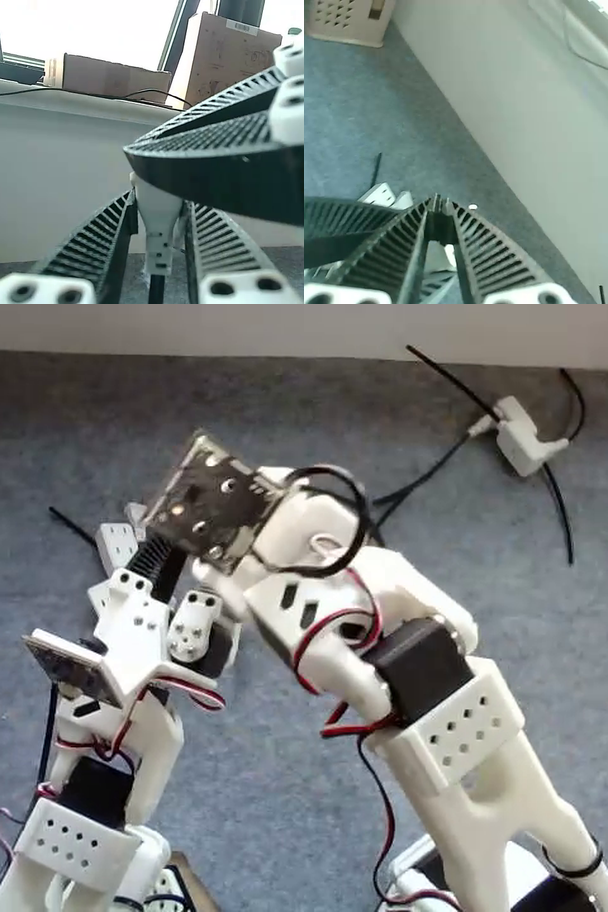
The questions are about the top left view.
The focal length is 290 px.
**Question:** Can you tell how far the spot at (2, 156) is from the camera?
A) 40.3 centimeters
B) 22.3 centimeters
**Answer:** A

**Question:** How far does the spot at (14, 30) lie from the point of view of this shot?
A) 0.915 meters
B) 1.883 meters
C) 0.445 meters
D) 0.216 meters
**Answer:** A

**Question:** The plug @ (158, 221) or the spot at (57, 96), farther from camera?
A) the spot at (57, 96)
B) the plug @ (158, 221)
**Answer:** A

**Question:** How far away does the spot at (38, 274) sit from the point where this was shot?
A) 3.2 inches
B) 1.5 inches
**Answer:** A

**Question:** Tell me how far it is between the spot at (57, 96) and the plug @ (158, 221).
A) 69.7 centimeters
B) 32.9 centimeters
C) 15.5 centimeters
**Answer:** B

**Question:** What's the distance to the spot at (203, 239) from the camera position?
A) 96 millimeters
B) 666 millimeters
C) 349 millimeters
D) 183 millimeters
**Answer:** A

